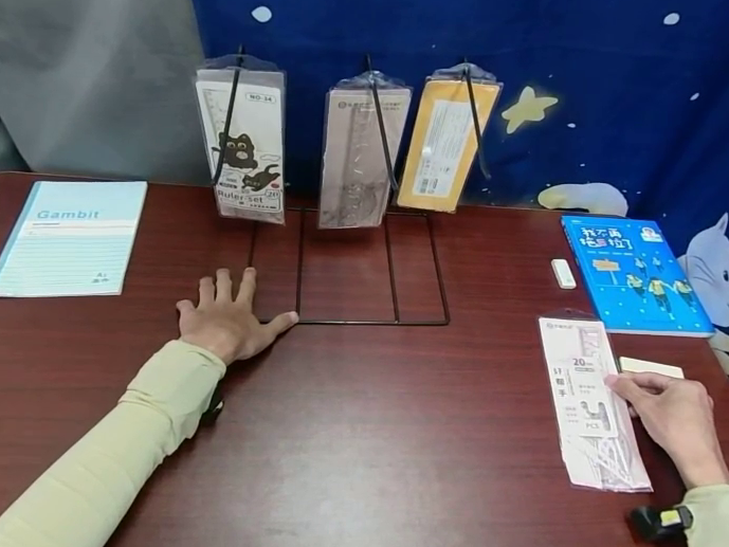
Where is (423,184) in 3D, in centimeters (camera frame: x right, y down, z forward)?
(7.7, -12.9, 63.9)

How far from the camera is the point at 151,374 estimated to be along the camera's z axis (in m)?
0.437

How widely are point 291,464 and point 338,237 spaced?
1.070ft

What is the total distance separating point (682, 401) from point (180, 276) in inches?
22.75

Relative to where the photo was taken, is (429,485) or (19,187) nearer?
(429,485)

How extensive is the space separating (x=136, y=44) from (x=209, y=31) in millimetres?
91

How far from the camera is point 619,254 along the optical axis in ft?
2.379

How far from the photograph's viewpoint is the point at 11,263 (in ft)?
1.982

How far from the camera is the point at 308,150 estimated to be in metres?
0.633

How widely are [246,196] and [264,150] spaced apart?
3.34 inches

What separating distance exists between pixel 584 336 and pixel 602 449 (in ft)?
0.498

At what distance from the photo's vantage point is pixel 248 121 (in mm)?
505

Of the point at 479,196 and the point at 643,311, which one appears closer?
the point at 643,311

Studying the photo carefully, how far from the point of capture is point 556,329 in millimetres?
637

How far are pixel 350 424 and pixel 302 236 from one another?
0.946ft

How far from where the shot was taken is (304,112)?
0.581 m

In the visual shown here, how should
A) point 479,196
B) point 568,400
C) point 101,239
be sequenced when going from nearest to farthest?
point 568,400 → point 101,239 → point 479,196

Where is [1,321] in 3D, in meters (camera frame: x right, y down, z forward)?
(-0.397, 0.058, 0.564)

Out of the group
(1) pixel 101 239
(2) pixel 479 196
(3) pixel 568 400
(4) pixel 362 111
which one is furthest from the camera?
(2) pixel 479 196

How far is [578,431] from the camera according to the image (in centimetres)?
55.5

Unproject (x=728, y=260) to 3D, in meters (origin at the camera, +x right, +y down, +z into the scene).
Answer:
(0.457, -0.018, 0.617)

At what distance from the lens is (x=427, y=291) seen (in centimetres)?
66.0

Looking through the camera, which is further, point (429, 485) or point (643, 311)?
point (643, 311)
